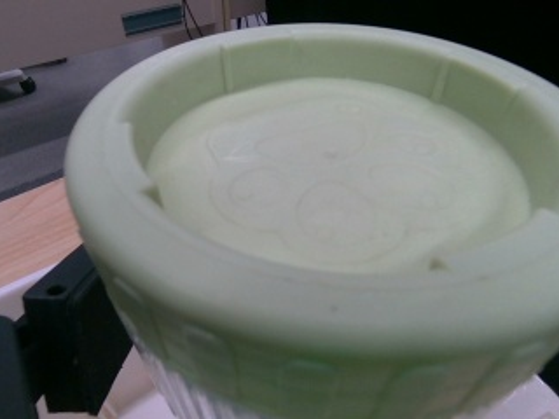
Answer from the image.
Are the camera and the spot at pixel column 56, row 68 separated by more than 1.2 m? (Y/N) Y
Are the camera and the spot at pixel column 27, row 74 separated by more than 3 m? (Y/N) N
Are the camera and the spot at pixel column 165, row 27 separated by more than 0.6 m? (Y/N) Y
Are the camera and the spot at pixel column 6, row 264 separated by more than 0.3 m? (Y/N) N
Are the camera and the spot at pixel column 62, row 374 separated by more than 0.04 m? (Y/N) Y
